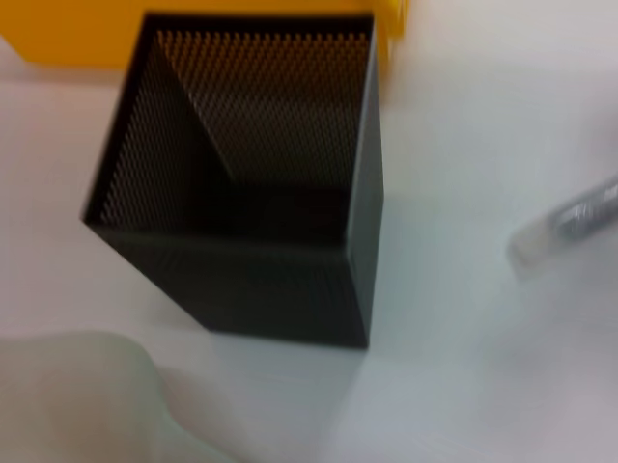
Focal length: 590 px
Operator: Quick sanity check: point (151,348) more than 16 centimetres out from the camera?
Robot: yes
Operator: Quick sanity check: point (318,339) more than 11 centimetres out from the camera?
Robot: yes
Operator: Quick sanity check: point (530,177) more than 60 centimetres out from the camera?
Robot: no
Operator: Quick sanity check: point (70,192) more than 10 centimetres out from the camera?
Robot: yes
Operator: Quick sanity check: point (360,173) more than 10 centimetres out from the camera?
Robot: yes
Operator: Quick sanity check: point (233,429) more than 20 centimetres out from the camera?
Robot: yes
